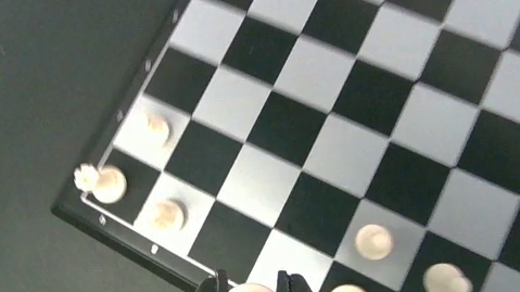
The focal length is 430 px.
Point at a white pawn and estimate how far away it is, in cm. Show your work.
Location: (446, 283)
Edge pixels: (424, 287), (464, 276)
Size in pixels = √((464 - 424)² + (287 - 276)²) = 41 px
Physical size ≈ 1.7 cm
Depth = focal length × physical size / size in pixels = 430 × 1.7 / 41 = 17.8 cm
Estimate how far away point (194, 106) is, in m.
0.222
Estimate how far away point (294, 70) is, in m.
0.218
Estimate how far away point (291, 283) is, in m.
0.084
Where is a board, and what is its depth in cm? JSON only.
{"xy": [369, 58], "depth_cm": 21.3}
